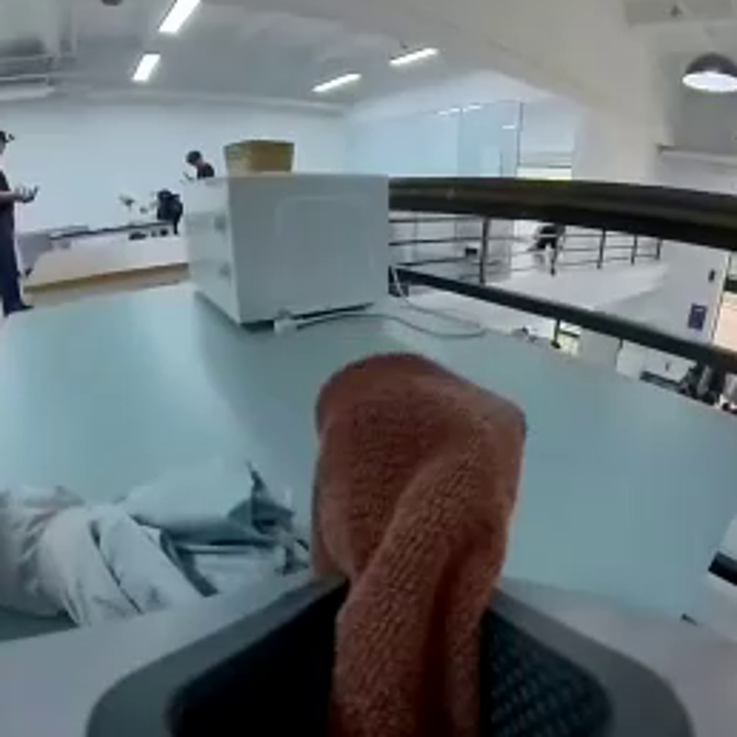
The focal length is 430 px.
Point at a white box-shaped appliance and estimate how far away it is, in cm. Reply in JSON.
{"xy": [287, 247], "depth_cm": 67.7}
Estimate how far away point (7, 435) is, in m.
0.371
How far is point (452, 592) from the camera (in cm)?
8.5
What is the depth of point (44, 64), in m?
3.680
